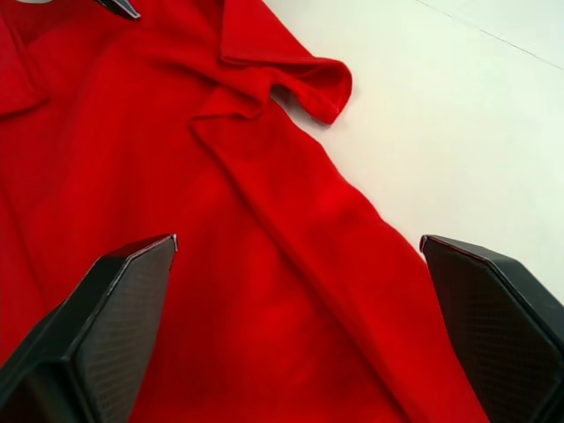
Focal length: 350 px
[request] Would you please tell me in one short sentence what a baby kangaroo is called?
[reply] A baby kangaroo is called a joey.
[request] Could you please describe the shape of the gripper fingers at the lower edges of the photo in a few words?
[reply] Blocky and tapered
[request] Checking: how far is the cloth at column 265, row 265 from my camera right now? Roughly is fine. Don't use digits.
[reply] fifteen centimetres
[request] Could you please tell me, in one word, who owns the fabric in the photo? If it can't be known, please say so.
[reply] Unknown
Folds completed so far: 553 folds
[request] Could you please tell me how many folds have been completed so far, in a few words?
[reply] 553 folds
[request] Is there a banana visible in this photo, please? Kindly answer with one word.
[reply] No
